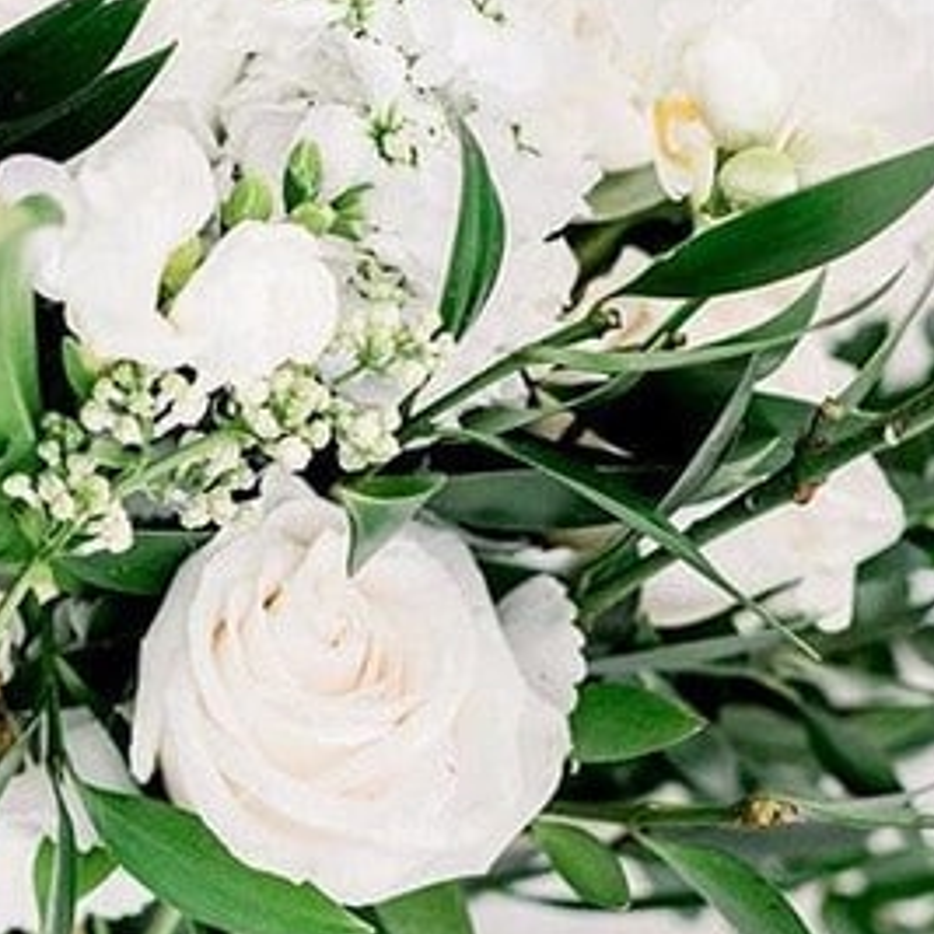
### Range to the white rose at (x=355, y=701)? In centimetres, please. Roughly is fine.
Its depth is about 73 cm.

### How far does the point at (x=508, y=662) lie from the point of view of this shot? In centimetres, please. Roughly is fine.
Close to 75 cm.

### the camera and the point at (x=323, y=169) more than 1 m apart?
no

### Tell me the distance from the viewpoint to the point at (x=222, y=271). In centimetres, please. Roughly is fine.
The point at (x=222, y=271) sits about 69 cm away.

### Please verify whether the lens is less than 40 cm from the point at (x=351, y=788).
no

